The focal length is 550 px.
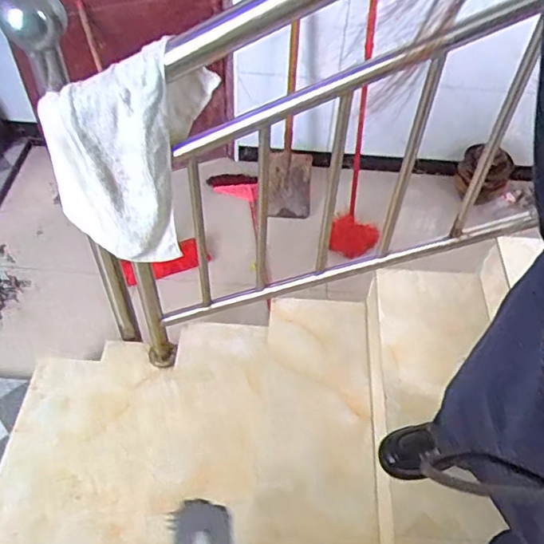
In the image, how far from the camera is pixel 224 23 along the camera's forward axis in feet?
2.651

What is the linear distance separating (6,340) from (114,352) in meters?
0.735

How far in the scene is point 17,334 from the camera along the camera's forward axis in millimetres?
2135

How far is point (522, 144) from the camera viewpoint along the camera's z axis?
91.09 inches

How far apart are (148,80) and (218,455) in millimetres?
834

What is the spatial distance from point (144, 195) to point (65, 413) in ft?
2.816

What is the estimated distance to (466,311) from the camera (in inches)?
49.27

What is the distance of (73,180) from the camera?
1112 mm

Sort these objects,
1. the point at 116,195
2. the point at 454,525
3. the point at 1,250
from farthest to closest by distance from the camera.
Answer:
the point at 1,250
the point at 116,195
the point at 454,525

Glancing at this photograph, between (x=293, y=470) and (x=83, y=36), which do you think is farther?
(x=83, y=36)

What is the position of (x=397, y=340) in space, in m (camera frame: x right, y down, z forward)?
(0.276, 0.150, 1.198)

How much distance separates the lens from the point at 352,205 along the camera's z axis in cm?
239.8

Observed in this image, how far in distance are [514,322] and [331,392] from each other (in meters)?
0.758

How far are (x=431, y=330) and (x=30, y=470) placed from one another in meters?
1.158

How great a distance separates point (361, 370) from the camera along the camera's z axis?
1313 mm

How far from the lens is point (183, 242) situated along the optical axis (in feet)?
7.243

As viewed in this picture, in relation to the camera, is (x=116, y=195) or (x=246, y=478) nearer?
(x=116, y=195)

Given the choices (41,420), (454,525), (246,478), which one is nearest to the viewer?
(454,525)

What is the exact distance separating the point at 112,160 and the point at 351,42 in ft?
4.470

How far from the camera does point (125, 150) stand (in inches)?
39.72

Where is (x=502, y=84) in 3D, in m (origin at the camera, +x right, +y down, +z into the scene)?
(1.016, -0.829, 2.410)

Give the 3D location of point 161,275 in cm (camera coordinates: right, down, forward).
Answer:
(-44.1, 1.4, 217.8)
